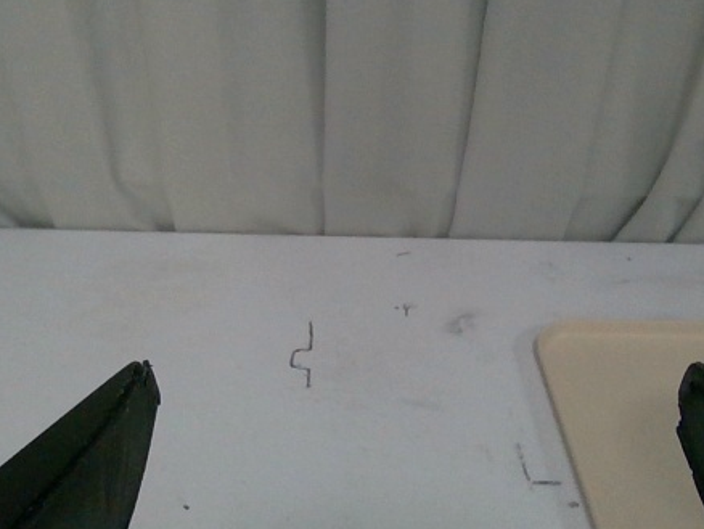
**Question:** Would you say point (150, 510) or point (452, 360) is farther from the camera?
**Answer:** point (452, 360)

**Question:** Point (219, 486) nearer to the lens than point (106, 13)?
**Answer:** yes

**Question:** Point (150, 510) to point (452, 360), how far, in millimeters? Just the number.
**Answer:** 227

